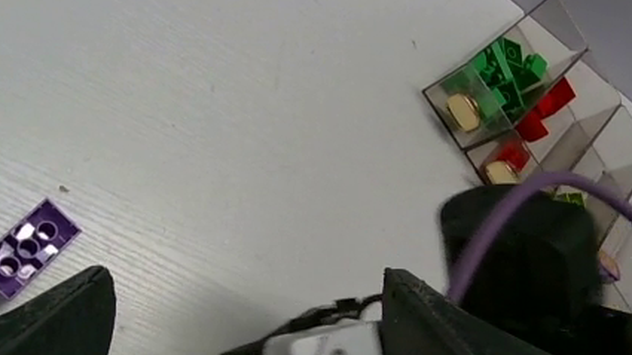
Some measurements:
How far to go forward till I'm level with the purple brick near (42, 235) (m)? 0.147 m
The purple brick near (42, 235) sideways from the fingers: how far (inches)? left 5.6 in
